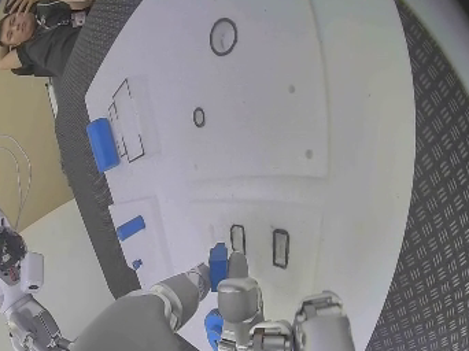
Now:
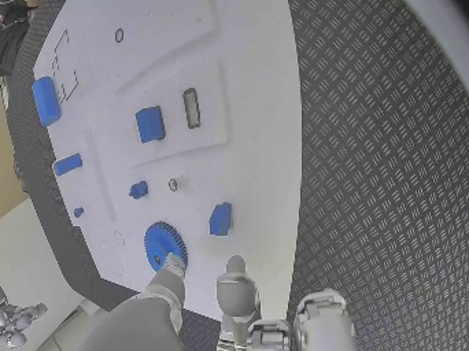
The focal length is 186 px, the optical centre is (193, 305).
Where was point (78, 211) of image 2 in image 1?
[137, 263]
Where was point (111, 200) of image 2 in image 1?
[174, 268]
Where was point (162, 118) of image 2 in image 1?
[245, 236]
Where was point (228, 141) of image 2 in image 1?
[310, 289]
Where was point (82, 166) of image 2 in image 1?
[145, 229]
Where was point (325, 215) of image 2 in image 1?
out of view
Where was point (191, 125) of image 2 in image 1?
[276, 262]
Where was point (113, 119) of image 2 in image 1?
[183, 201]
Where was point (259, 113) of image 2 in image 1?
[347, 277]
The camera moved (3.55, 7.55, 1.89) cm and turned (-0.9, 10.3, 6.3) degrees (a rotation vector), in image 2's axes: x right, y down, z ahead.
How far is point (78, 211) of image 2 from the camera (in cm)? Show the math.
Same point in image 1: (137, 263)
Lens distortion: too large to triangulate
Estimated depth ≈ 25.2 cm
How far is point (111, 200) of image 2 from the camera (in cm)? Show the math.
Same point in image 1: (174, 268)
Lens distortion: too large to triangulate
Estimated depth ≈ 22.4 cm
